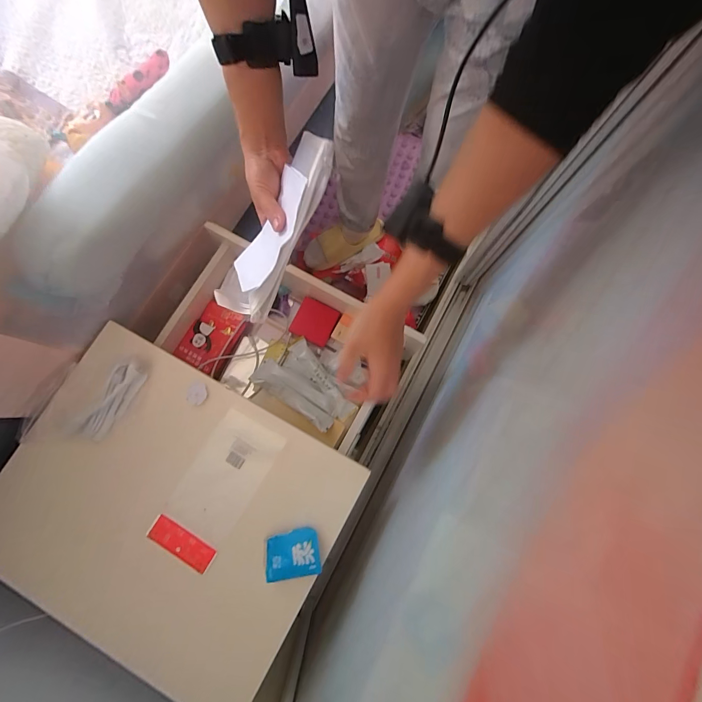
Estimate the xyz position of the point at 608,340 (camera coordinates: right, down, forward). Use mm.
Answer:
(157, -6, 208)

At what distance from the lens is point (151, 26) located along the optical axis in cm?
66.3

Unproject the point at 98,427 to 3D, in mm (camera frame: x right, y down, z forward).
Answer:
(-358, 109, 483)

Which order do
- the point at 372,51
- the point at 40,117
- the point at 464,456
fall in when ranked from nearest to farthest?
the point at 464,456 → the point at 372,51 → the point at 40,117

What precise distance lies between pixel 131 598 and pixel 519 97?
767 mm

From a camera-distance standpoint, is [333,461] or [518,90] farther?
[333,461]

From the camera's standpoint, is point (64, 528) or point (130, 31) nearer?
point (64, 528)

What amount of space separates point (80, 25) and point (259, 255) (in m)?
0.695

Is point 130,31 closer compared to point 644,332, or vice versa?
point 644,332

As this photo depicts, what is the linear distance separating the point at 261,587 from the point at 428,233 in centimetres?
49.4

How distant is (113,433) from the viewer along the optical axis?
0.495 metres

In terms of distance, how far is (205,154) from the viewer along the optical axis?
58.9cm

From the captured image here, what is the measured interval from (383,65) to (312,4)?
1.182 ft

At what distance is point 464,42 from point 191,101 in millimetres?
435

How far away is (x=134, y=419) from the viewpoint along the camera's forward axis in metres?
0.498

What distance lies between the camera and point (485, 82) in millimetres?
447

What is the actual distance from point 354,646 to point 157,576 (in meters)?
0.311

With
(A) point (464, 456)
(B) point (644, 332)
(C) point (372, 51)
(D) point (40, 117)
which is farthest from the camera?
(D) point (40, 117)

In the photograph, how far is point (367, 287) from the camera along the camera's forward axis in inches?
37.17

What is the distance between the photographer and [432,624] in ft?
1.356

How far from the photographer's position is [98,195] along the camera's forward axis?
0.466 meters

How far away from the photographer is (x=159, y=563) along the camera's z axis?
0.524 meters

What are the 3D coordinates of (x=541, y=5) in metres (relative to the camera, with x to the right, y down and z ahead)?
(0.128, -0.231, 0.228)
